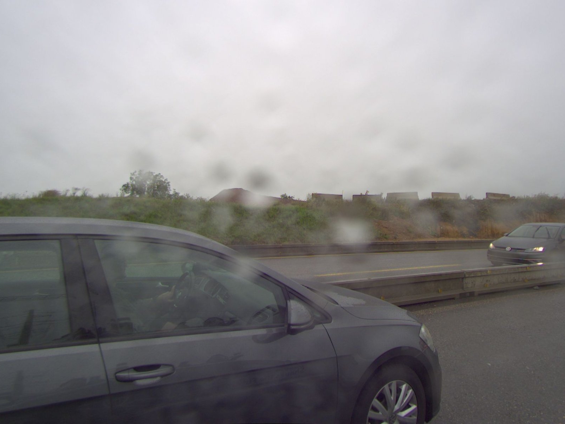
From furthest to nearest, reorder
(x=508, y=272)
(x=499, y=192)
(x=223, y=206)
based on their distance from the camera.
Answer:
(x=499, y=192), (x=223, y=206), (x=508, y=272)

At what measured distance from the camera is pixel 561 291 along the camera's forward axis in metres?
8.35

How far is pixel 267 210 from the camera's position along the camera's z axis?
2375cm

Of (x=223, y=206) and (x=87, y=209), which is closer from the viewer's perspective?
(x=87, y=209)

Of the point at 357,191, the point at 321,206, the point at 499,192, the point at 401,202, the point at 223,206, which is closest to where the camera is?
the point at 223,206

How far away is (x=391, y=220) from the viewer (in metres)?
27.5

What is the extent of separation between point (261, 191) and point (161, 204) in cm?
2085

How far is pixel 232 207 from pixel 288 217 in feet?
12.6

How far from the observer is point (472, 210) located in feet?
117

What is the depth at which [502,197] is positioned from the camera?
125ft

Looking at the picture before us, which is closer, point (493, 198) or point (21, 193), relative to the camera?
point (21, 193)

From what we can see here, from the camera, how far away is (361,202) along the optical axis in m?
29.9

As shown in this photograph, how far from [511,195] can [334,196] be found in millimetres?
20375

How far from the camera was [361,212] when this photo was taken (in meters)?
27.1

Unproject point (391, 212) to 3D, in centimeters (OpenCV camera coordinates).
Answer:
(918, 5, 2950)

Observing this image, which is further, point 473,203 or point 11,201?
point 473,203

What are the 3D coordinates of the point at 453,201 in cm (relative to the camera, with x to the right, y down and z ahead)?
(1750, -103, 3621)

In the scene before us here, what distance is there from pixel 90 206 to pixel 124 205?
1716mm

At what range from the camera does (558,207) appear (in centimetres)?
3866

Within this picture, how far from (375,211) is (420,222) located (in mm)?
5270

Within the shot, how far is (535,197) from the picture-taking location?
127ft

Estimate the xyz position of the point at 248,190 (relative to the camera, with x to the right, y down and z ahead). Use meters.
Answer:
(-3.90, -2.33, 39.36)

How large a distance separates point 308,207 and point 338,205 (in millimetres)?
3133
